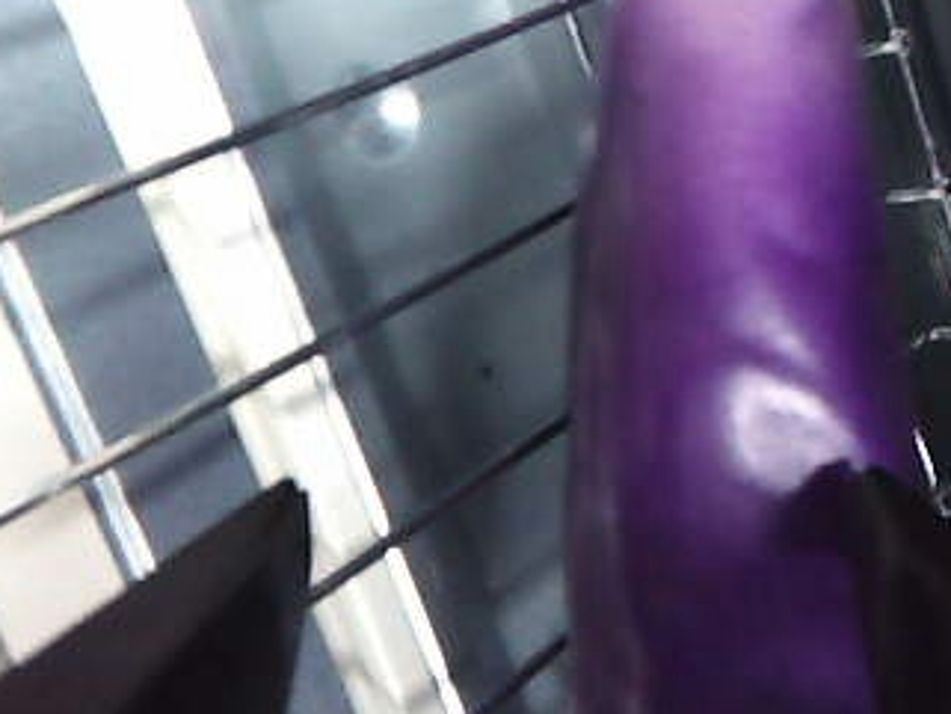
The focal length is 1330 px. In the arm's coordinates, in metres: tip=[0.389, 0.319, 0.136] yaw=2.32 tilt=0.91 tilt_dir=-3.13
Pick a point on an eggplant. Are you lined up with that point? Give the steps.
Eggplant: pixel (748, 502)
Spot straight below the gripper: (588, 518)
Offset right in the picture ≈ 0.005 m
Offset up in the picture ≈ 0.001 m
Picture right, in the arm's axes = (cos(yaw), sin(yaw)) = (cos(2.32), sin(2.32)) = (-0.681, 0.732)
Picture up, in the arm's axes = (-sin(yaw), cos(yaw)) = (-0.732, -0.681)
Move = offset right * picture right + offset up * picture up = 0.005 * (-0.681, 0.732) + 0.001 * (-0.732, -0.681) = (-0.004, 0.003) m
New position = tip + move = (0.389, 0.319) + (-0.004, 0.003) = (0.385, 0.322) m
Distance to move = sqrt((-0.004)^2 + 0.003^2) = 0.005 m
Lined up (within 0.02 m)? 0.005 < 0.02, so yes
